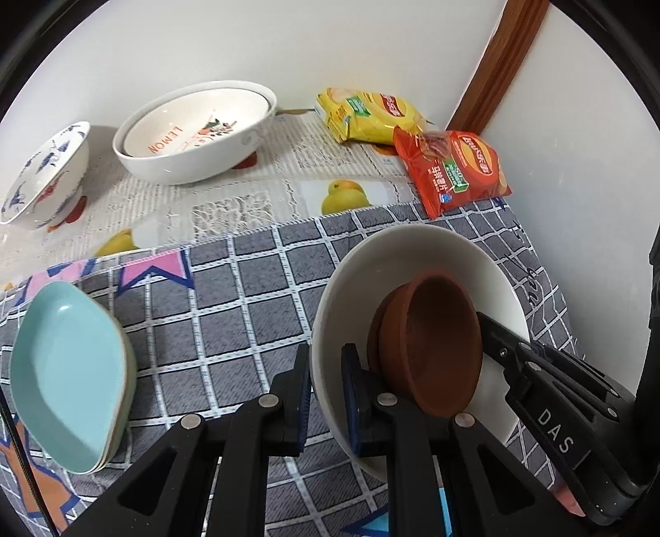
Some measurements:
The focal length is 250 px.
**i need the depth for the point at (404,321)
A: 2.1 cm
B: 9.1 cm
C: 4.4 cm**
B: 9.1 cm

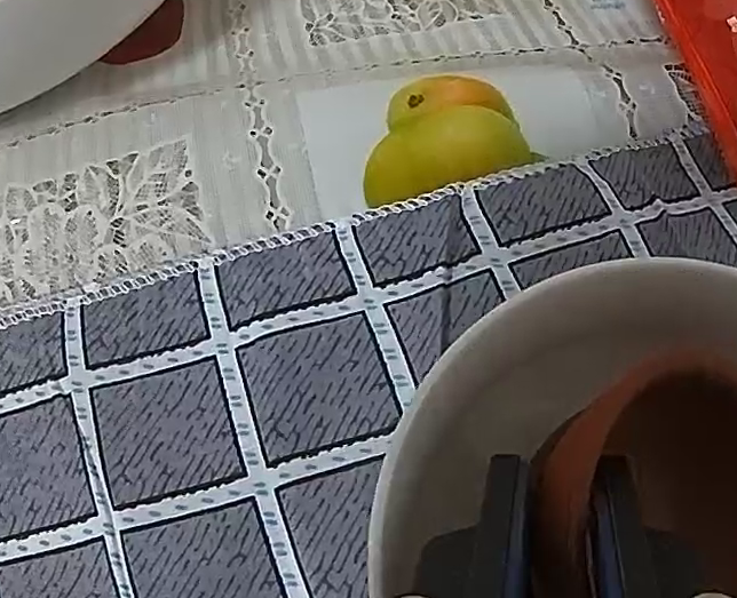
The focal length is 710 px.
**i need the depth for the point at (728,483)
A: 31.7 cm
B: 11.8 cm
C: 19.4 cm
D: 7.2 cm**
B: 11.8 cm

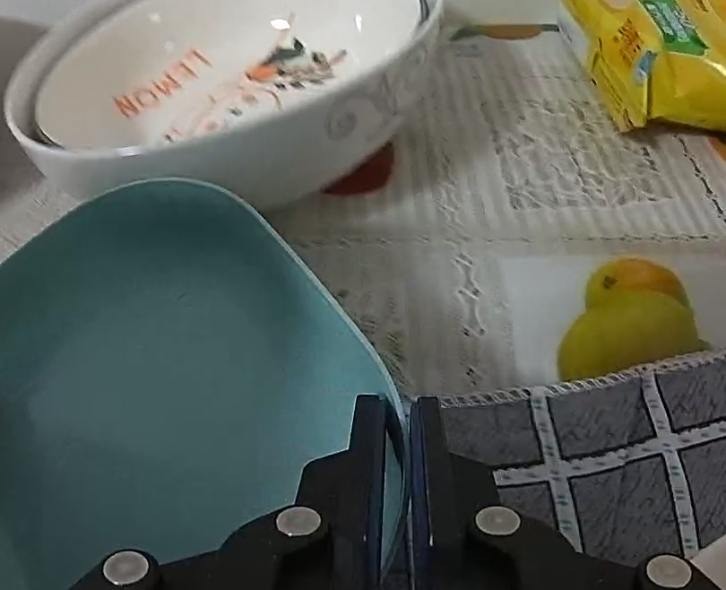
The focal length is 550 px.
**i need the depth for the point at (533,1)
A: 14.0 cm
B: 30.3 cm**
B: 30.3 cm

